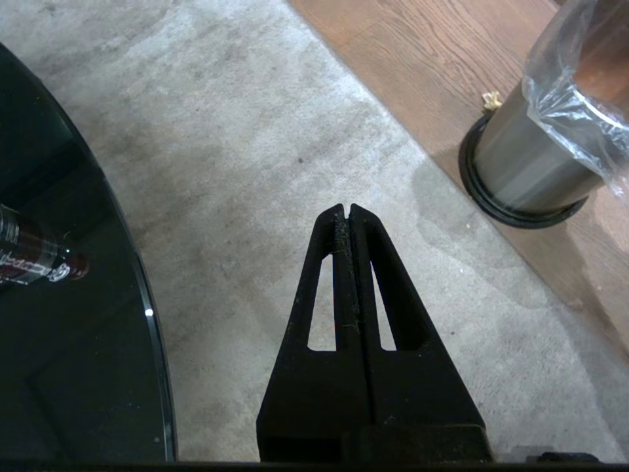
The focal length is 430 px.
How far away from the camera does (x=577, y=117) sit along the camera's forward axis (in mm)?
464

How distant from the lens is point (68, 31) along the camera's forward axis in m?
0.87

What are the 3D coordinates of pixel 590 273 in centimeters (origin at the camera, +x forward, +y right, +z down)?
(72.6, 47.0, 6.5)

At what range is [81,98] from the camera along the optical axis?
2.719 ft

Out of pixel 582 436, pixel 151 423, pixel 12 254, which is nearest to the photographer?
pixel 151 423

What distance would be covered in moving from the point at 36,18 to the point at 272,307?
2.564 feet

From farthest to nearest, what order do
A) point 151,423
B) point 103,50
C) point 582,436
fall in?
point 103,50 → point 582,436 → point 151,423

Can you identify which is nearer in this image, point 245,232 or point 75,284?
point 75,284

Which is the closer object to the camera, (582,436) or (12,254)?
(12,254)

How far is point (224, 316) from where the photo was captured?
71.6 cm

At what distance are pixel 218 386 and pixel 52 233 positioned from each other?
46.8 cm

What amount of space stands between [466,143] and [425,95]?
5.13 inches

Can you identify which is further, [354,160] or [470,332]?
[354,160]

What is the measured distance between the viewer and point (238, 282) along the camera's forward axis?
73.2 cm

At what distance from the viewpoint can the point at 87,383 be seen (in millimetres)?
261

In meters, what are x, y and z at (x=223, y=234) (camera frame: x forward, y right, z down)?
(0.754, -0.160, -0.002)

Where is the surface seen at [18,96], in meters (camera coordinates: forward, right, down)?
(0.319, -0.224, -0.106)

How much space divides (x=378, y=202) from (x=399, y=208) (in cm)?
3.8

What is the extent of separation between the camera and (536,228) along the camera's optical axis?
74.6cm

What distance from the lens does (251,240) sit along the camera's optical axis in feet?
2.46

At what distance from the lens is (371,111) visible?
0.81 m

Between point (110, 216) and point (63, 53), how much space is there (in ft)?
2.51

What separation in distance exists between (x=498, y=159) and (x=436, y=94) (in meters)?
0.21
